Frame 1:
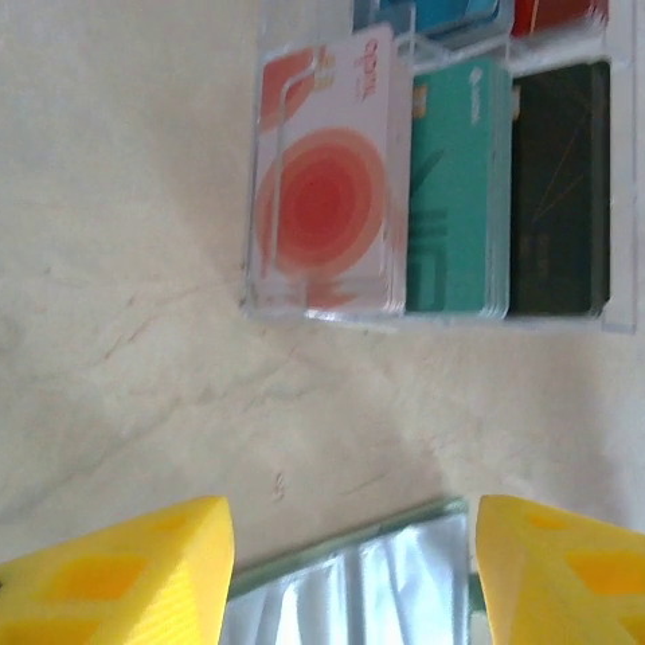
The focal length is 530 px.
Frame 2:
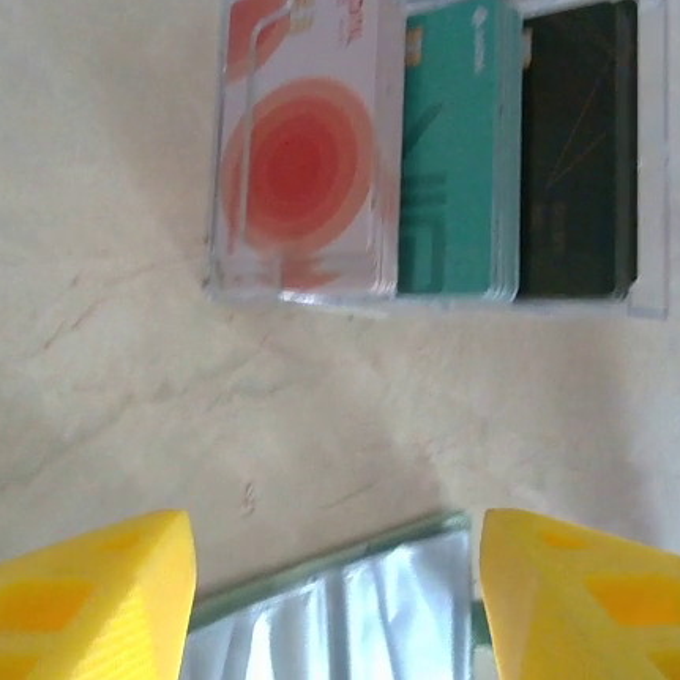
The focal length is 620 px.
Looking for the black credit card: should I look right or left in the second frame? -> right
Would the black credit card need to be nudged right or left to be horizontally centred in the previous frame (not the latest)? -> left
